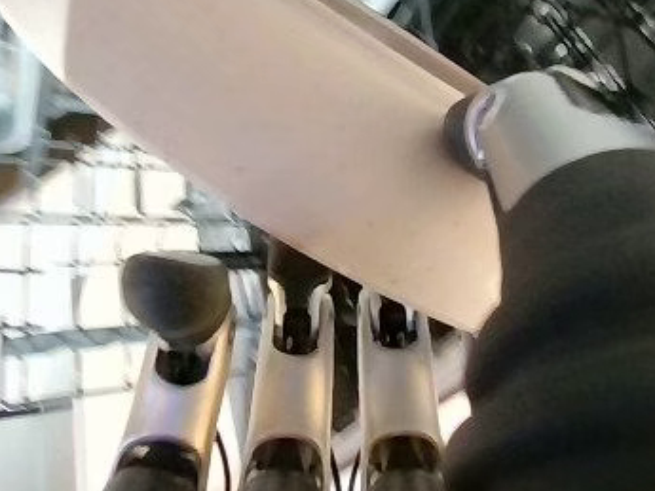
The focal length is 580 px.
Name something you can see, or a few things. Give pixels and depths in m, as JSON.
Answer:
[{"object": "plate", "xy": [234, 95], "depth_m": 0.106}]

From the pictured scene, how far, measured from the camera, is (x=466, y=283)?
0.374 ft

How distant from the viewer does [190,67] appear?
0.352 feet

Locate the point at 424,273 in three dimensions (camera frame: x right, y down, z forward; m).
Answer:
(0.019, 0.005, 0.114)

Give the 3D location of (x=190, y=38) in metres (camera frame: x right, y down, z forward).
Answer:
(-0.025, -0.039, 0.107)

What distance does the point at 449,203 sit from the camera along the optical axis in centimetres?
11.0

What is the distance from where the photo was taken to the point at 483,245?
112mm

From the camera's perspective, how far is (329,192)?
10.8 centimetres

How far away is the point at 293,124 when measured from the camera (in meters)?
0.106

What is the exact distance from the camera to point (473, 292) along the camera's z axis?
114 millimetres

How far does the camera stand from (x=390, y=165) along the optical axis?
0.109 metres
